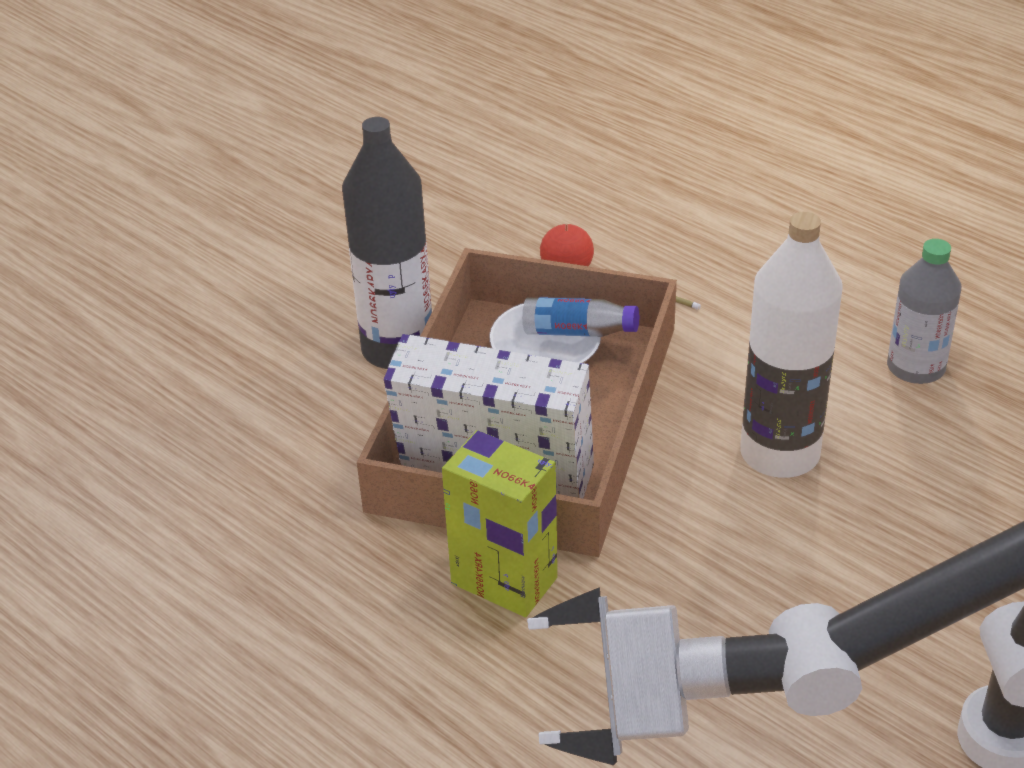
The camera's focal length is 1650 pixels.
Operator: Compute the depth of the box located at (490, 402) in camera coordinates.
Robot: The depth is 1.65 meters.
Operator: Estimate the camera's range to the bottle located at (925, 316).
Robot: Depth: 1.83 meters.
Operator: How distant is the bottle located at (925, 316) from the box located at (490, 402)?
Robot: About 0.52 meters, straight-line.
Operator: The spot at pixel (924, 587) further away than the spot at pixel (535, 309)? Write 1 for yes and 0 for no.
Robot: 0
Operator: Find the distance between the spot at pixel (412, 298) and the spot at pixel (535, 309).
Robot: About 0.14 meters, straight-line.
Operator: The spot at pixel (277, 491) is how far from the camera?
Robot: Looks like 1.79 meters.
